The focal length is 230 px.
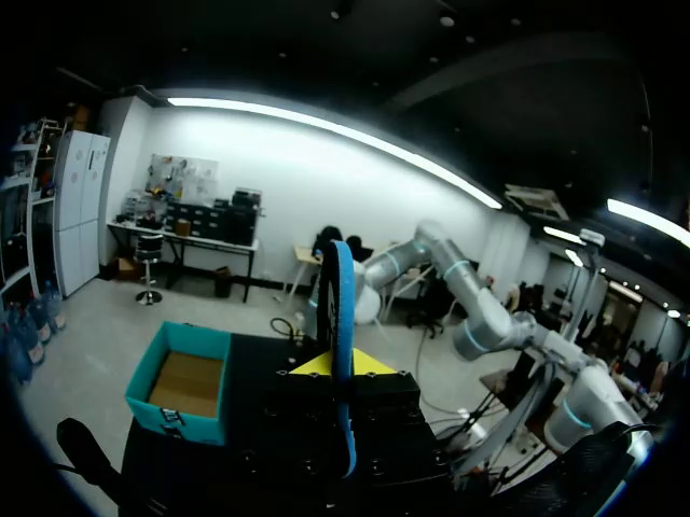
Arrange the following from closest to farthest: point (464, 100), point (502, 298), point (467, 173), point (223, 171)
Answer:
1. point (464, 100)
2. point (223, 171)
3. point (467, 173)
4. point (502, 298)

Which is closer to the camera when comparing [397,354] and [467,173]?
[397,354]

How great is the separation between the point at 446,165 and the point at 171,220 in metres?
4.117

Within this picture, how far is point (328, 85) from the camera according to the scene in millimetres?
2354

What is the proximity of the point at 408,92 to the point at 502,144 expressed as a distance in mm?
1975

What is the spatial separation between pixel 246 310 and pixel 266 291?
0.710m

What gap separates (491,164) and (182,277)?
18.794 feet

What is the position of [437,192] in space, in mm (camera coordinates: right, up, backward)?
(1665, 1318, -3780)

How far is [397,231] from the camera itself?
374.6 cm

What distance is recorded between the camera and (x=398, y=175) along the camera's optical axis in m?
3.473

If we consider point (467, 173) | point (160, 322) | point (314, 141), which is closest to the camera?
point (160, 322)

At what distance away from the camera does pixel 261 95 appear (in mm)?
2164

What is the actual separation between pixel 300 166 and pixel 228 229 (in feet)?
4.416

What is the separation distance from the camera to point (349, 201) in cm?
336.3

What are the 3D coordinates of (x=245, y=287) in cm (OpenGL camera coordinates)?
(-142.9, -32.2, -300.8)

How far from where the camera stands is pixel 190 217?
2287 millimetres

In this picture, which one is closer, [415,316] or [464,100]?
[464,100]

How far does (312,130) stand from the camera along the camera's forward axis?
9.433 ft

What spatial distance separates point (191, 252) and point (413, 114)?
12.898ft

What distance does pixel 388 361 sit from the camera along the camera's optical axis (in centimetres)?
235.5

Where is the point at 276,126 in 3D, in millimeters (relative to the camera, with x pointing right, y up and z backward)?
(-986, 1961, -2704)

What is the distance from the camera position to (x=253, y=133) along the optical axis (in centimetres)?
263.1

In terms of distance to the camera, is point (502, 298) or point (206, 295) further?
point (502, 298)
